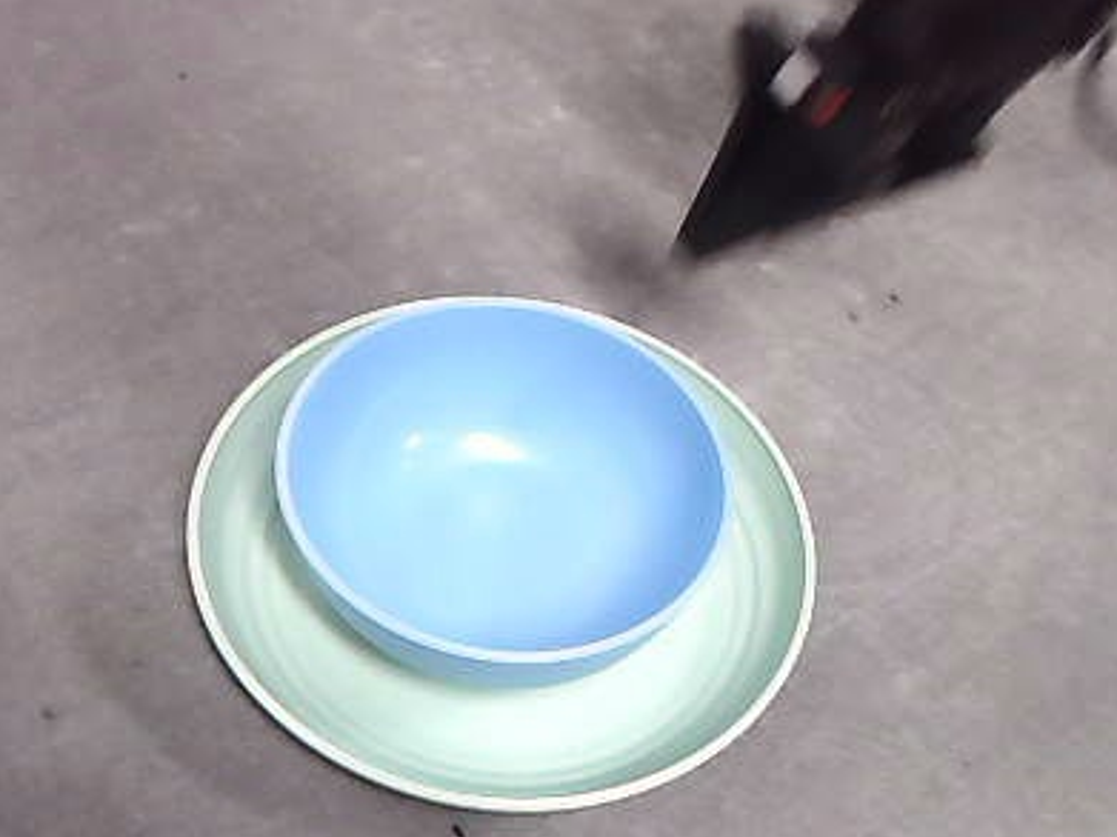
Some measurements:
- Ignoring horizontal offset, is the bowl at pixel (x=498, y=478) down or up from the plate at pixel (x=607, y=735) in the frame?
- Up.
- Does the width of the bowl at pixel (x=498, y=478) fall short of 200 mm? (Y/N)
- Y.
